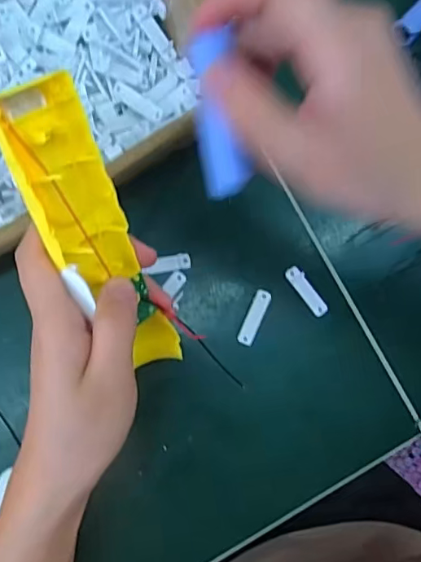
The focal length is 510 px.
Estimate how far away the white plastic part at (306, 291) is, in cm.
34.9
